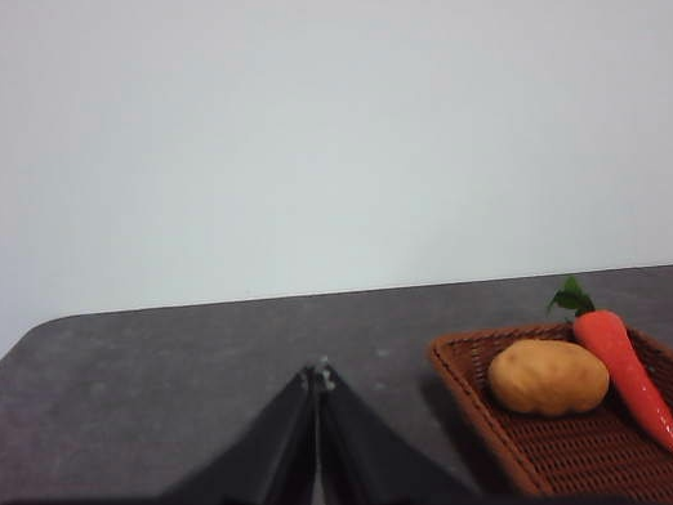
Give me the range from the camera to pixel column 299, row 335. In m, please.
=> 0.693 metres
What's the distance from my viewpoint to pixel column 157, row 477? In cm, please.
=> 45.1 centimetres
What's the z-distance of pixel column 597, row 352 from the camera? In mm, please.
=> 500 millimetres
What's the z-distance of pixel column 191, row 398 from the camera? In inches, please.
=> 22.1 inches
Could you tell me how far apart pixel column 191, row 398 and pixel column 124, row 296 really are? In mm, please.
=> 271 millimetres
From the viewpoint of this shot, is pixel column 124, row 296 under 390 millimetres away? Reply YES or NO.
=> NO
